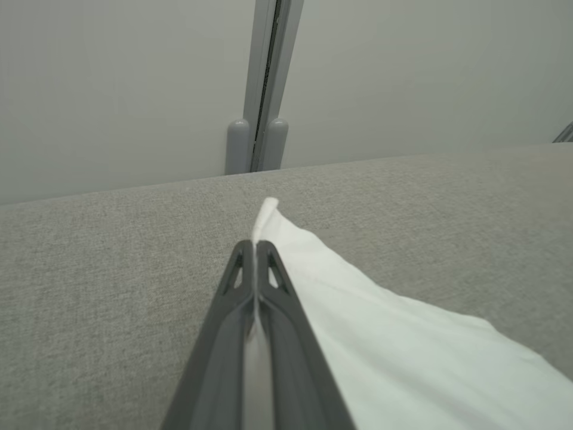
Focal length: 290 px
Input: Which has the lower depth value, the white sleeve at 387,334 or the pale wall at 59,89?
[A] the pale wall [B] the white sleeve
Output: [B] the white sleeve
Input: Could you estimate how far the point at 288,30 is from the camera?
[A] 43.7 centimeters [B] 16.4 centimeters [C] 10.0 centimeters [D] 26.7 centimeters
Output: [A] 43.7 centimeters
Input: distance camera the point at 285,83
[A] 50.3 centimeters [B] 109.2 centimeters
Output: [A] 50.3 centimeters
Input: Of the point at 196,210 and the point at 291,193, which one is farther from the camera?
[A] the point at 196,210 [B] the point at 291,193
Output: [B] the point at 291,193
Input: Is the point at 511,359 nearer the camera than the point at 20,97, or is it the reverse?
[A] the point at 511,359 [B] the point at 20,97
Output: [A] the point at 511,359
